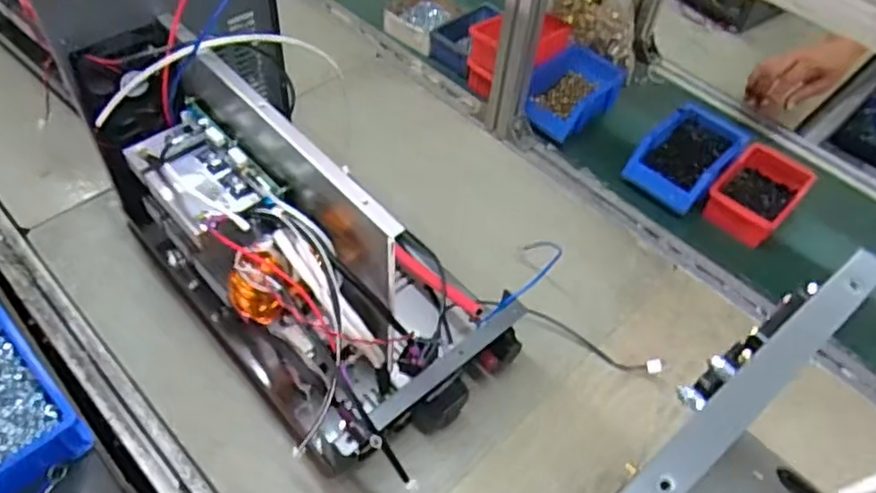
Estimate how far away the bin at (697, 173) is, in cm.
95.8
